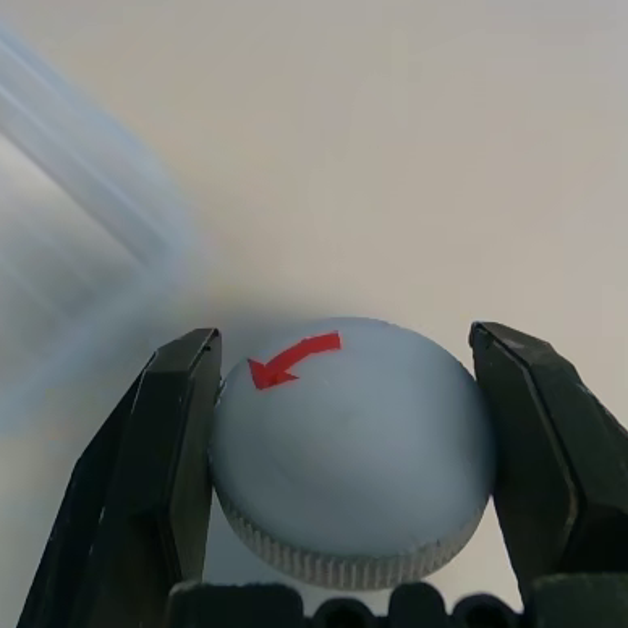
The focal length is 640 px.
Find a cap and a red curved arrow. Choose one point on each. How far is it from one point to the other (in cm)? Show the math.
Cap: at (352, 426), depth ≈ 10.5 cm
Red curved arrow: at (297, 360), depth ≈ 11.6 cm
Difference across the image ≈ 1.3 cm
Depth difference = 11.6 - 10.5 = 1.1 cm
Distance = √(difference across the image² + depth difference²) = √(1.3² + 1.1²) = 1.7 cm
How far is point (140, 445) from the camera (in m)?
0.088
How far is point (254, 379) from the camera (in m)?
0.115
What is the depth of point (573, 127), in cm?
23.1
